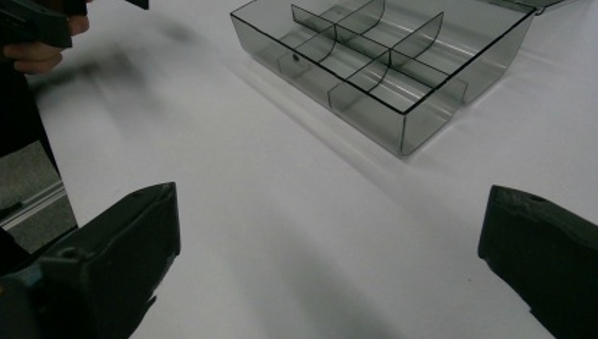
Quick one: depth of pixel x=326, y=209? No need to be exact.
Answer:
19 centimeters
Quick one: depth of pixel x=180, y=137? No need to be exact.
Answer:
25 centimeters
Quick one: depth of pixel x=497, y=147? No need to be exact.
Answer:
19 centimeters
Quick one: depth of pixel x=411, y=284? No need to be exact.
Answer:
16 centimeters
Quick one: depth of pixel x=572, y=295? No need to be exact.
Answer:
7 centimeters
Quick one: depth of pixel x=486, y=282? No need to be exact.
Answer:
15 centimeters
